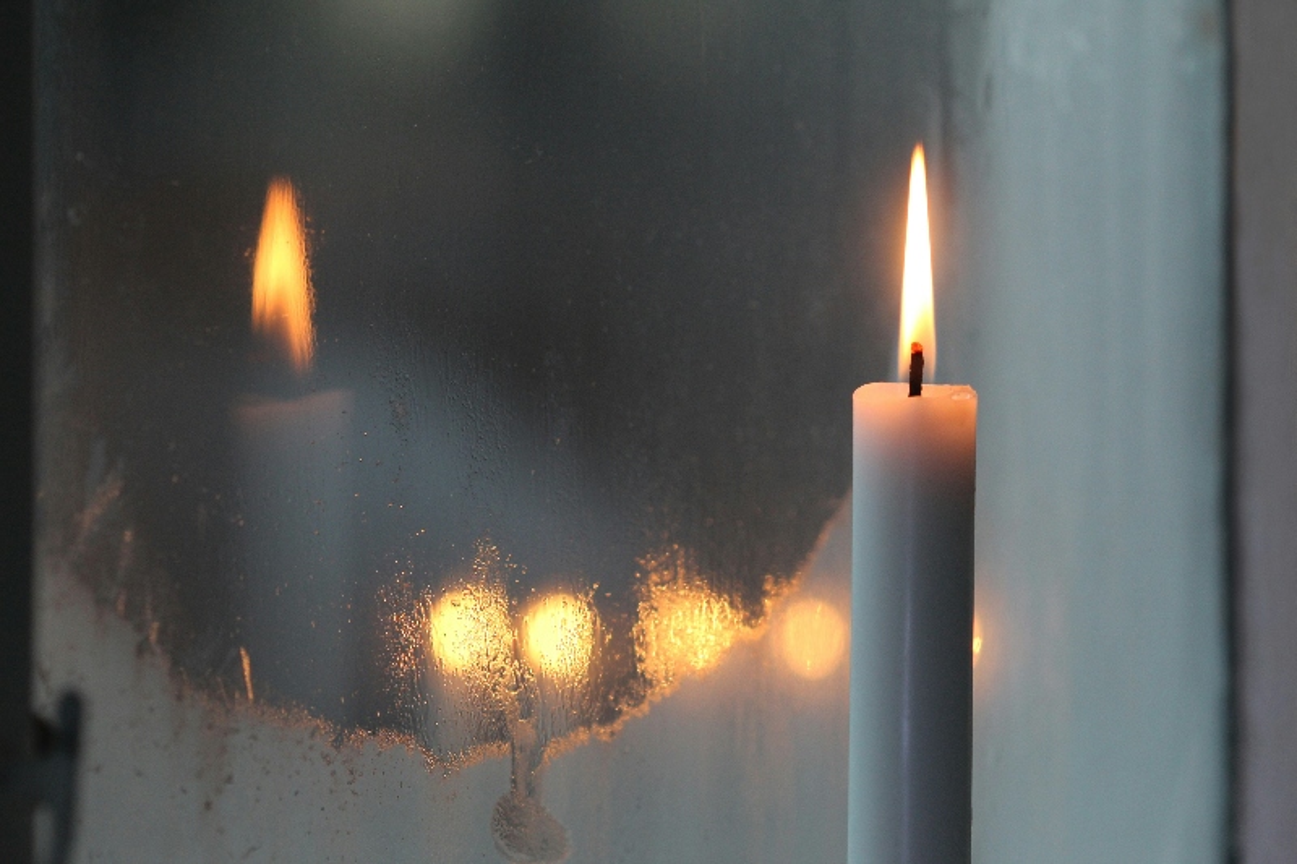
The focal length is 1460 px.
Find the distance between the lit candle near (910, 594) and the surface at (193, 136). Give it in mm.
roughly 223mm
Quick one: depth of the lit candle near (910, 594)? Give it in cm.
roughly 25.9cm
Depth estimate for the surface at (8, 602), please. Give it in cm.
roughly 35.7cm
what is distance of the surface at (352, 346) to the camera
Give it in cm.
roughly 37.8cm
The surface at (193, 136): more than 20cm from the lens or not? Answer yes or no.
yes
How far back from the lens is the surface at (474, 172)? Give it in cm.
roughly 38.5cm
